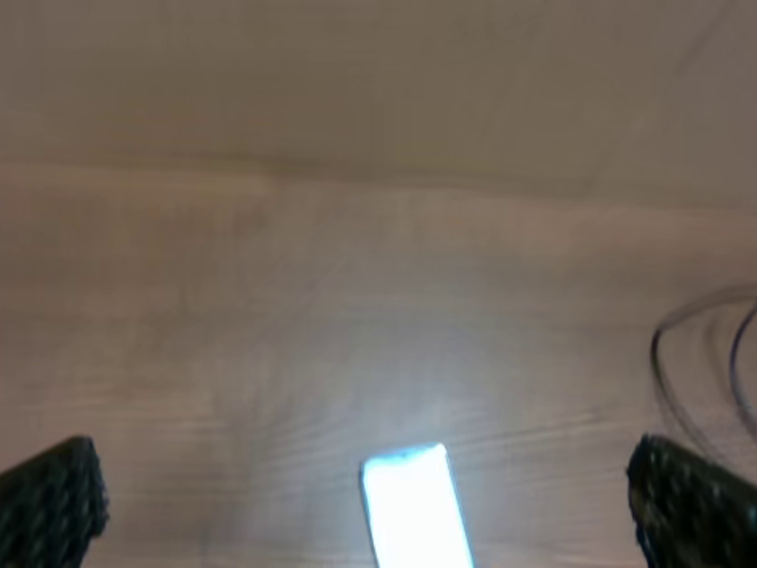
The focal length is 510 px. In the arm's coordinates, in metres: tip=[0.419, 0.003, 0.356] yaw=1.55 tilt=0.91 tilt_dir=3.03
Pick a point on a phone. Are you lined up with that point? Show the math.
Phone: at (409, 494)
Where the gripper would land, going straight down: (295, 518)
Gap right in the image ≈ 0.094 m
Gap up in the image ≈ 0.019 m
Image right, in the arm's axes = (cos(yaw), sin(yaw)) = (cos(1.55), sin(1.55)) = (0.021, 1.000)
Image up, in the arm's axes = (-sin(yaw), cos(yaw)) = (-1.000, 0.021)
Move = gap right · image right + gap up · image up = 0.094 · (0.021, 1.000) + 0.019 · (-1.000, 0.021) = (-0.017, 0.094) m
Goal = tip + move = (0.419, 0.003) + (-0.017, 0.094) = (0.402, 0.097) m
Distance to move = √((-0.017)² + 0.094²) = 0.096 m
Lined up (within 0.02 m)? 0.096 ≥ 0.02, so no
